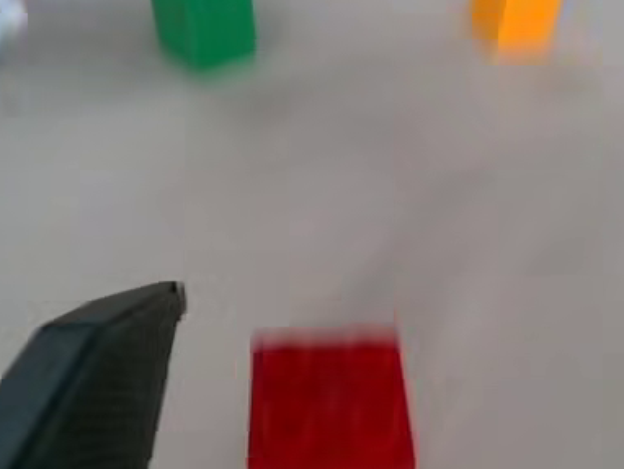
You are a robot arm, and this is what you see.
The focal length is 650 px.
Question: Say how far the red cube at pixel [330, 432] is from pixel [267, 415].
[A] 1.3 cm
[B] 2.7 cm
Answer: [A] 1.3 cm

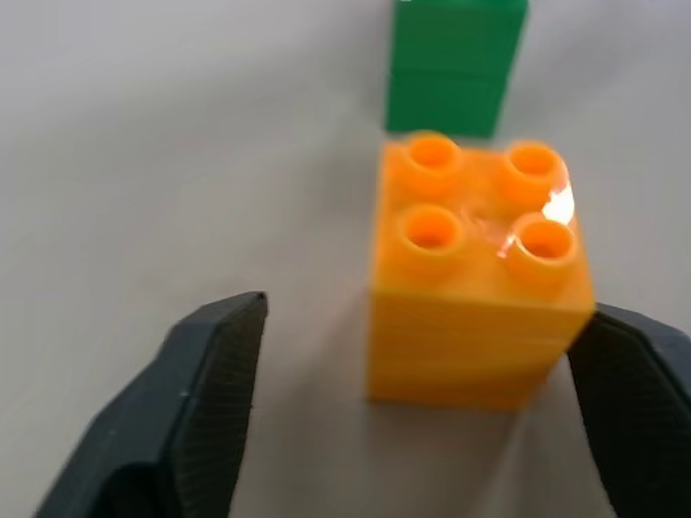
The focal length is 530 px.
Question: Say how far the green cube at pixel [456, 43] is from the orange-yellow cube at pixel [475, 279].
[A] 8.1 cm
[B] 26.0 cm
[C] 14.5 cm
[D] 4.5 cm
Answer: [A] 8.1 cm

